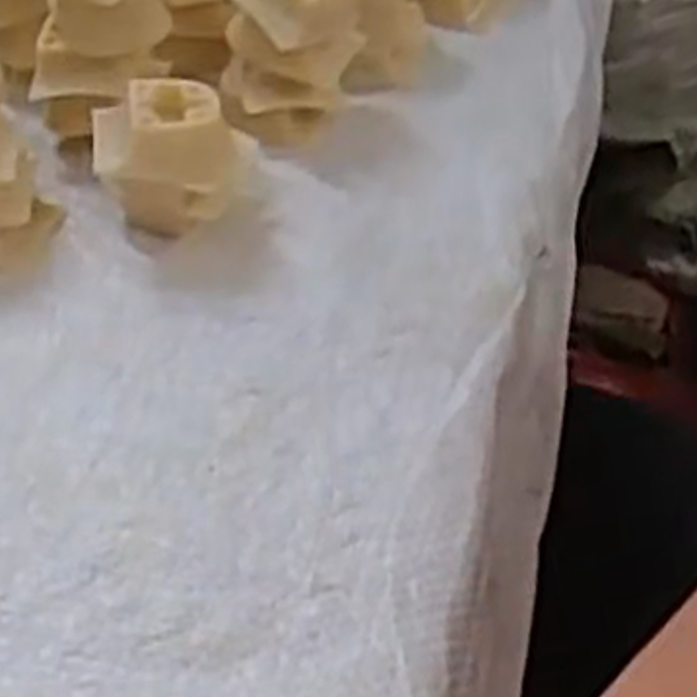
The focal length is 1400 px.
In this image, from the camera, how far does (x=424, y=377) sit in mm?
416

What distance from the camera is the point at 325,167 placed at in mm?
494

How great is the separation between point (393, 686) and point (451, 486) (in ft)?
0.221

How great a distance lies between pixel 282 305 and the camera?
0.439 meters

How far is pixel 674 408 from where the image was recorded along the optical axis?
1401 millimetres

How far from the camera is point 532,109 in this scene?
538mm

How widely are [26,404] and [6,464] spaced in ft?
0.083

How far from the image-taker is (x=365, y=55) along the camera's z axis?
542mm

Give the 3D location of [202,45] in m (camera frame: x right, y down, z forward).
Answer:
(-0.057, -0.119, 0.550)

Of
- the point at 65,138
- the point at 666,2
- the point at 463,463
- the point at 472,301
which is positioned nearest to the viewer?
the point at 463,463

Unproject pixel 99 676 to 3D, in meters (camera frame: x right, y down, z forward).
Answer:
(-0.060, 0.079, 0.335)

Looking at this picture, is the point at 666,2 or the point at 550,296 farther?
the point at 666,2

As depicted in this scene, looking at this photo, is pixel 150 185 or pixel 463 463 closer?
pixel 463 463

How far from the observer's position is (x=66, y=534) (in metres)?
0.370

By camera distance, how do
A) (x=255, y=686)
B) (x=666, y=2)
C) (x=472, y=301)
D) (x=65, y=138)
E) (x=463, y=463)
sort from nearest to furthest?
(x=255, y=686), (x=463, y=463), (x=472, y=301), (x=65, y=138), (x=666, y=2)

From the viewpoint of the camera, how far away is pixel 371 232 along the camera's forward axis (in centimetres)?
47.3

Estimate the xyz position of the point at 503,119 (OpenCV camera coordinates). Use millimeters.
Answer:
(57, -85, 530)

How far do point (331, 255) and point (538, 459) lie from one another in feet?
0.308

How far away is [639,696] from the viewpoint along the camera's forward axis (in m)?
0.274

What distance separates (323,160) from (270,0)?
5.8 centimetres

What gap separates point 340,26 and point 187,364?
149mm

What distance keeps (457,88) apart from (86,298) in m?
0.179
